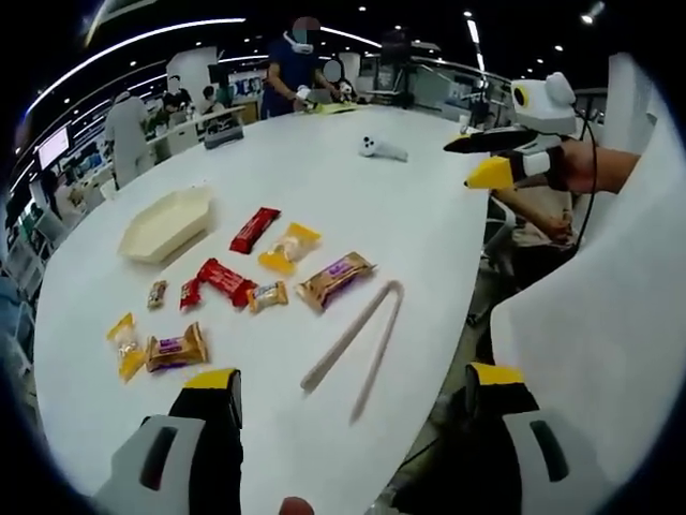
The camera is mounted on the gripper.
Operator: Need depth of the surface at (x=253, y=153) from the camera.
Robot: Approx. 0.581 metres.
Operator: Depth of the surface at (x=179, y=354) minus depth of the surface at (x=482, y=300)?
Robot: Approx. -0.900 metres.
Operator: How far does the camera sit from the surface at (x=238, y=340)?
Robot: Approx. 0.194 metres.
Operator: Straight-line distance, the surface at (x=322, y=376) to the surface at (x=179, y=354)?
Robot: Approx. 0.140 metres.
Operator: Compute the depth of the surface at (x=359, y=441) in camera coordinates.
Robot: Approx. 0.137 metres.
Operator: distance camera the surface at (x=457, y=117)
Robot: Approx. 3.800 metres.
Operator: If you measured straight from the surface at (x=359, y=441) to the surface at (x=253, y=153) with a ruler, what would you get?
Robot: Approx. 0.709 metres.
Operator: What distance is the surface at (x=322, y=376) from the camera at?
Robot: Approx. 0.176 metres.
